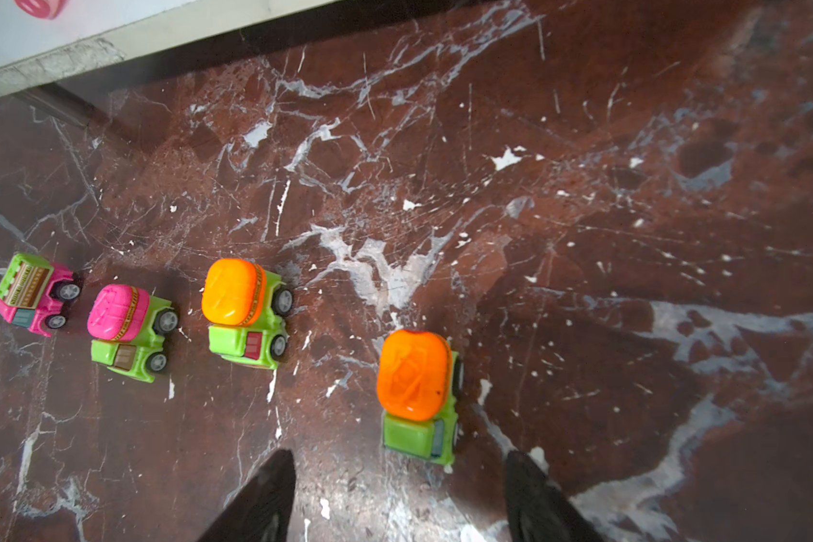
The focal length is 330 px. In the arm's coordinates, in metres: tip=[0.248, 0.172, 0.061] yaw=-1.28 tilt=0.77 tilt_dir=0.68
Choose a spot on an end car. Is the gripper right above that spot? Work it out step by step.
End car: at (418, 388)
Going straight down, the gripper lands at: (414, 446)
Error right in the picture ≈ 0.004 m
Error up in the picture ≈ 0.019 m
Picture right, in the arm's axes = (cos(yaw), sin(yaw)) = (cos(-1.28), sin(-1.28)) = (0.287, -0.958)
Picture up, in the arm's axes = (-sin(yaw), cos(yaw)) = (0.958, 0.287)
Move = error right × picture right + error up × picture up = 0.004 × (0.287, -0.958) + 0.019 × (0.958, 0.287) = (0.019, 0.002) m
Target = tip + move = (0.248, 0.172) + (0.019, 0.002) = (0.267, 0.174) m
Length of the move = √(0.019² + 0.002²) = 0.019 m
Lined up (within 0.02 m)? 0.019 < 0.02, so yes
